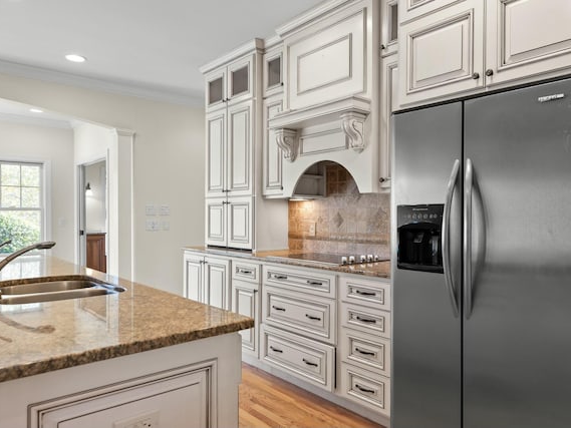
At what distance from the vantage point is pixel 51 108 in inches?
168

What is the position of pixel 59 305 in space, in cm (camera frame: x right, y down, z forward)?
(-74, 30, 144)

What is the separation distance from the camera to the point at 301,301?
2879 mm

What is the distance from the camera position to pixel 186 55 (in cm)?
384

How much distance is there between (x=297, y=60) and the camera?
3.17 m

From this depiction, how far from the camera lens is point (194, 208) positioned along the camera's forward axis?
17.7 feet

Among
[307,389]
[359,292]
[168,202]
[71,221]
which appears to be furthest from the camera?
[71,221]

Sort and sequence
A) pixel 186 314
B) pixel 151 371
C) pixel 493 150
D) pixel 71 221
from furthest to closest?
pixel 71 221, pixel 493 150, pixel 186 314, pixel 151 371

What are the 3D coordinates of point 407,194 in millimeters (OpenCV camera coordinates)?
(576, -90, 2003)

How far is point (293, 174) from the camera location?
3.26 meters

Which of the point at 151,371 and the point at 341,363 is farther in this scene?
the point at 341,363

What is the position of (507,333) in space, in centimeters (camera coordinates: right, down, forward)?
(86, 46, 163)

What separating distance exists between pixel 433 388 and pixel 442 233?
0.70m

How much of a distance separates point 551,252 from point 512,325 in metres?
0.32

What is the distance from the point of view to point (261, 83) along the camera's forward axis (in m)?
3.56

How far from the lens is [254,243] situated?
11.6ft

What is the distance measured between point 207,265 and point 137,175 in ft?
5.58

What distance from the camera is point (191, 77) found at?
449 cm

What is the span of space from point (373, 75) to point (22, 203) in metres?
5.45

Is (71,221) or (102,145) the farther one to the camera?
(71,221)

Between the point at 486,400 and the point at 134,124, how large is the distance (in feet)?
14.5

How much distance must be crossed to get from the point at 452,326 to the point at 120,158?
4065 mm

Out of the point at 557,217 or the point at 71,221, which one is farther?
the point at 71,221
